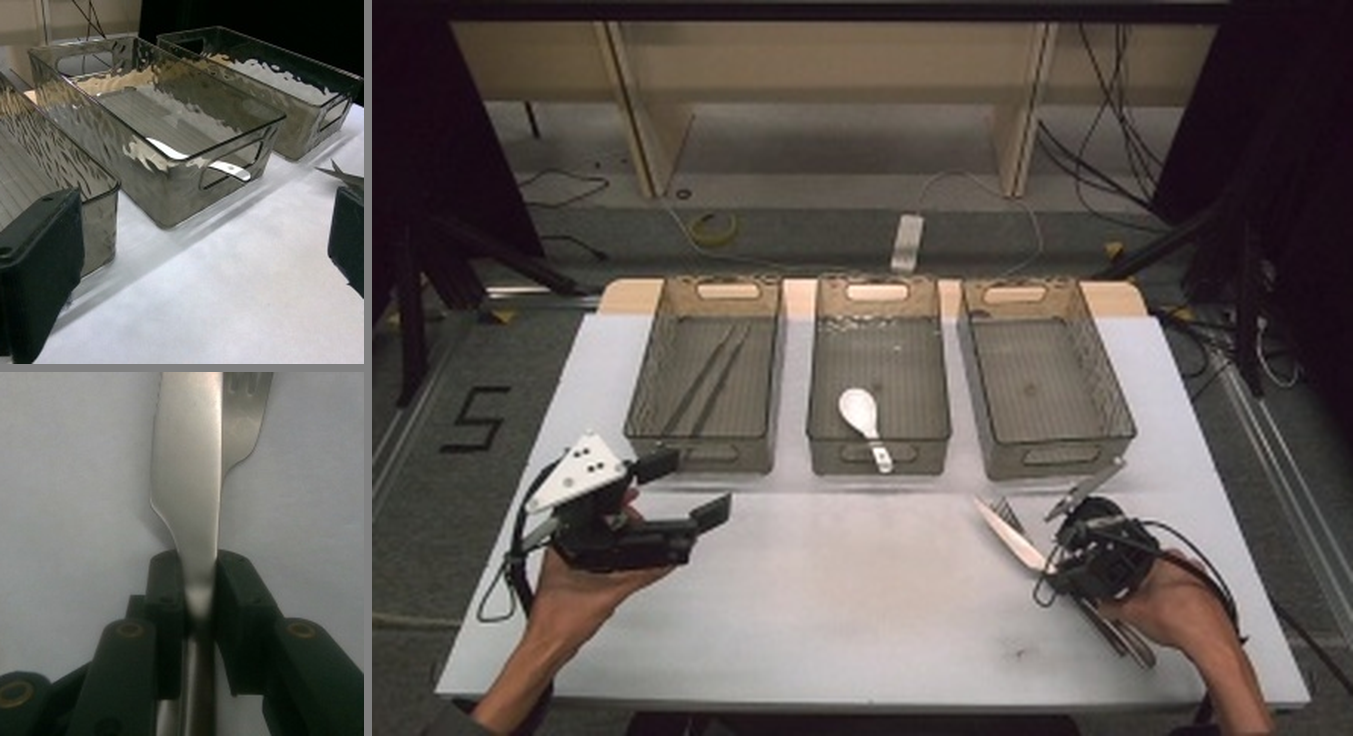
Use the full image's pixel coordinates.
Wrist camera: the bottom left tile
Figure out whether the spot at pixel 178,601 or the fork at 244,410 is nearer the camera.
The spot at pixel 178,601.
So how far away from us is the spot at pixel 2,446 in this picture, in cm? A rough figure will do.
11cm.
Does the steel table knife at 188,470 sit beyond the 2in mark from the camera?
Yes.
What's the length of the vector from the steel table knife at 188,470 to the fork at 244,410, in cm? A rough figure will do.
4cm.
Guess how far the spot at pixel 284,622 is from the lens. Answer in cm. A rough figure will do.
7cm.
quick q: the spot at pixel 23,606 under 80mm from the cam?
No.
